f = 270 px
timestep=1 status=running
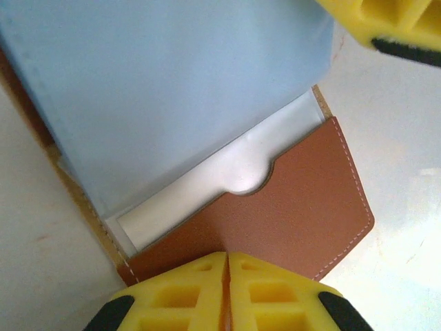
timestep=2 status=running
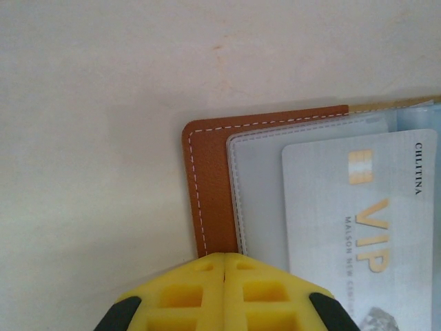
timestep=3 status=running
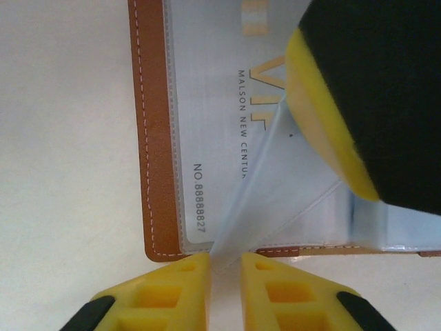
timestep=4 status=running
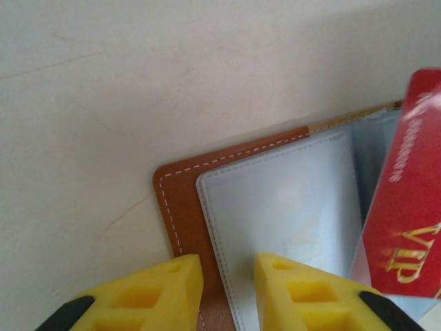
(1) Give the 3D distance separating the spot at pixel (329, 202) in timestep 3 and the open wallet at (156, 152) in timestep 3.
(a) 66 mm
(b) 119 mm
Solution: (a)
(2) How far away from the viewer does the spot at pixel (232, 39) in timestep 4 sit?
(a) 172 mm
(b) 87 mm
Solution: (b)
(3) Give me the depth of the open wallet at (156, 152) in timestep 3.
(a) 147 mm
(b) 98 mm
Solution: (b)
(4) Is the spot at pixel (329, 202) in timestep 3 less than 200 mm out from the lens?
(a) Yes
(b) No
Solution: (a)
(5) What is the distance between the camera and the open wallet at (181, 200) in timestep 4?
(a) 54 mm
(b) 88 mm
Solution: (b)
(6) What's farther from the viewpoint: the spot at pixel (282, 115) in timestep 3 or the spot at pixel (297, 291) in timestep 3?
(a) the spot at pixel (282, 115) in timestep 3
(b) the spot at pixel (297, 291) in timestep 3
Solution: (a)
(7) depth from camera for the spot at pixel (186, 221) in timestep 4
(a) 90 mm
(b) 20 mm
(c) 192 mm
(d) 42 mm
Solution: (a)
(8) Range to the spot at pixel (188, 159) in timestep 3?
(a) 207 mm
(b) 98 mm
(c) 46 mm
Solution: (b)
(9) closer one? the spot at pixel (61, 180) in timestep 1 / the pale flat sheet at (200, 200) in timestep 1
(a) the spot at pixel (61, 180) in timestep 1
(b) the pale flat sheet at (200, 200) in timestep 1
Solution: (a)
